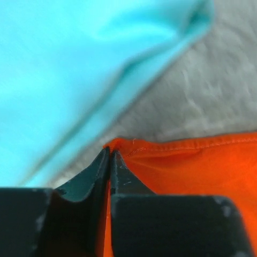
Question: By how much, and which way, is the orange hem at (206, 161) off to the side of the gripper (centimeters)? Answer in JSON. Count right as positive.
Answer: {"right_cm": 7}

